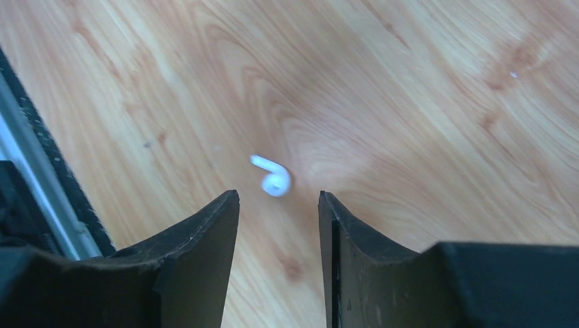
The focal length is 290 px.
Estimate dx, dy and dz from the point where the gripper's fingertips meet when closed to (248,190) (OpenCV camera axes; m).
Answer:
(-0.020, 0.001, 0.047)

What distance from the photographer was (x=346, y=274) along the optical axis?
7.4 centimetres

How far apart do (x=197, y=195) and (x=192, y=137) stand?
0.134 feet

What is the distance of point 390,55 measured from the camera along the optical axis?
17.0 cm

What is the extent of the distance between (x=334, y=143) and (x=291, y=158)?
2.9 cm

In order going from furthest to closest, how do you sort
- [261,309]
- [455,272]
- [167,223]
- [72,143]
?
[72,143]
[167,223]
[261,309]
[455,272]

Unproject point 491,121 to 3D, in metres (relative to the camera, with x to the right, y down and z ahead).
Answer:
(0.110, -0.022, 0.155)

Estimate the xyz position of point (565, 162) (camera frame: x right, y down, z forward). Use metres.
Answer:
(0.141, 0.000, 0.146)

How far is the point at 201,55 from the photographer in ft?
0.67

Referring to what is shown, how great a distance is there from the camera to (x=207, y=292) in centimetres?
9.4

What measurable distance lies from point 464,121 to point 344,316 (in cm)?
13.1

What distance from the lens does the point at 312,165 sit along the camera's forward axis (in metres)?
0.18

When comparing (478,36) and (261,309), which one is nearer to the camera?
(478,36)

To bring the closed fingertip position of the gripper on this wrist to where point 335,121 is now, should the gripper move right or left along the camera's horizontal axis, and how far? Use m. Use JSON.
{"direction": "right", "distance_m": 0.036}

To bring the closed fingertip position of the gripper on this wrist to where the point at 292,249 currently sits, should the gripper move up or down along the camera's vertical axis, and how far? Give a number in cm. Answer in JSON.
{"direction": "down", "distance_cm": 3.8}

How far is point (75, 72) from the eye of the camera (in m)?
0.24

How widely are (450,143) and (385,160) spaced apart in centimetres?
3.5

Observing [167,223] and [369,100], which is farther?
[167,223]

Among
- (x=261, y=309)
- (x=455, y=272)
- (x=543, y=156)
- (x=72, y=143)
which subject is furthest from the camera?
(x=72, y=143)

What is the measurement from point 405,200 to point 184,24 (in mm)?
191

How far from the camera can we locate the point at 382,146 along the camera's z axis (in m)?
0.17

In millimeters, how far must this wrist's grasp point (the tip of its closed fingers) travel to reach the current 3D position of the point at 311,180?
41

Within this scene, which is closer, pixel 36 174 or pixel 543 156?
pixel 543 156

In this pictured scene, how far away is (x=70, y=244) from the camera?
0.797ft

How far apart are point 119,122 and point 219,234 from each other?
0.549ft

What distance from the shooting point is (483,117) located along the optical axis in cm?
15.6

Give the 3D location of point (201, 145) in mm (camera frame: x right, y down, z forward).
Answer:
(-60, -12, 206)
